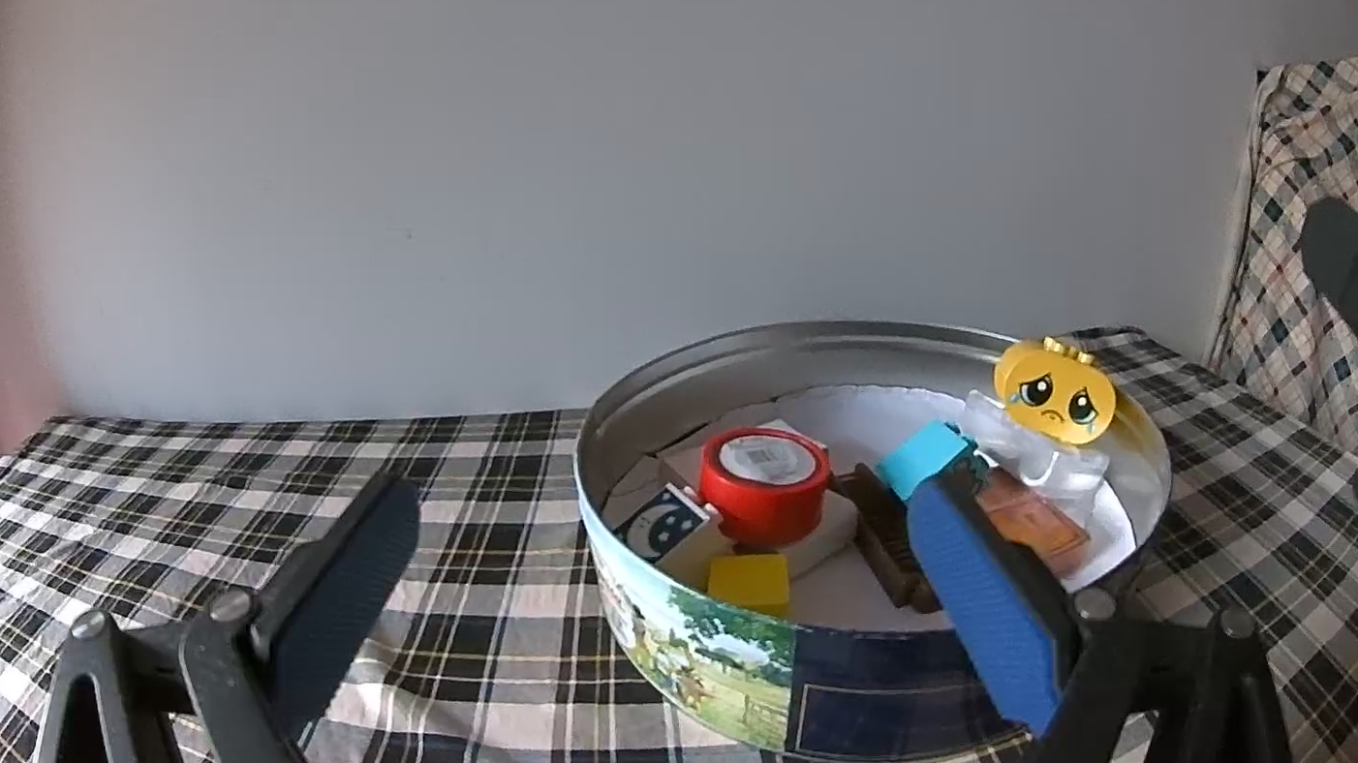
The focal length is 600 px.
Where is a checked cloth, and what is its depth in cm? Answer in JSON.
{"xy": [196, 502], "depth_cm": 30.9}
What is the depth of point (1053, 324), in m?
0.454
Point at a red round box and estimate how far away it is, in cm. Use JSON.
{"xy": [764, 492], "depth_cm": 21.3}
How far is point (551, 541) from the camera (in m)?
0.292
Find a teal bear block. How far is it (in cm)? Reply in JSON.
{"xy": [924, 458], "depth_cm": 23.8}
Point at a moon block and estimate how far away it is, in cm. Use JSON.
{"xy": [670, 521], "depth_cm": 21.5}
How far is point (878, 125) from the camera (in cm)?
39.4
